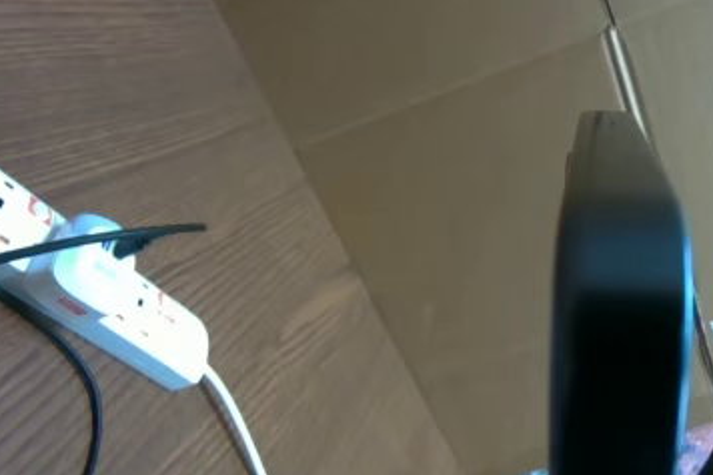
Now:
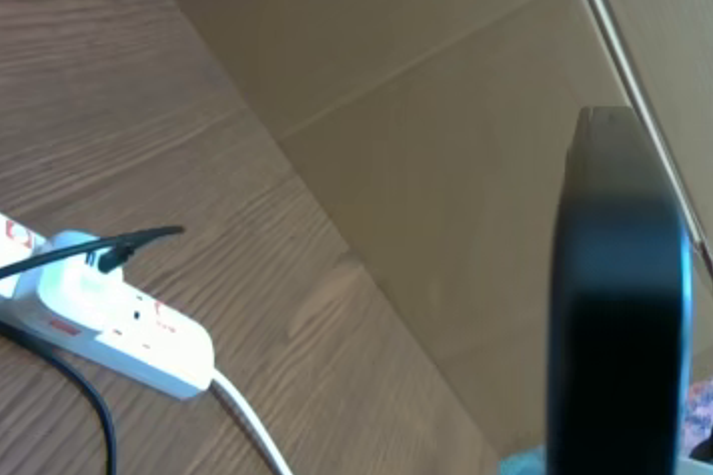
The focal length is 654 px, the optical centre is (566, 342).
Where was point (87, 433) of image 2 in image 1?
[75, 413]
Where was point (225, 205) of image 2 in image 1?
[237, 205]
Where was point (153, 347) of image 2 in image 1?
[151, 335]
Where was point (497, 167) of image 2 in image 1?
[505, 202]
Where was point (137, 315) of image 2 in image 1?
[140, 303]
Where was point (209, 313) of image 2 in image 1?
[208, 309]
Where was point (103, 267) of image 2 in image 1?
[117, 253]
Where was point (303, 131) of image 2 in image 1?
[321, 143]
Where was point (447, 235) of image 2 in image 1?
[447, 260]
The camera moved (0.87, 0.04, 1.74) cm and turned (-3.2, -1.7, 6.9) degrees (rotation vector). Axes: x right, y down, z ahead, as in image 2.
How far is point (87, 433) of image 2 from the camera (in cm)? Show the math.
In image 1: (75, 413)
Lens distortion: too large to triangulate
Depth: about 43.3 cm
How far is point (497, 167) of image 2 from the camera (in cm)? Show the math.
In image 1: (505, 202)
Lens distortion: small
Corrected for the turn = (505, 202) rotated by (3.2, 1.7, -6.9) degrees = (505, 171)
Parallax in x = 505 - 497 = 8 px, too small to triangulate
Depth: about 86.1 cm
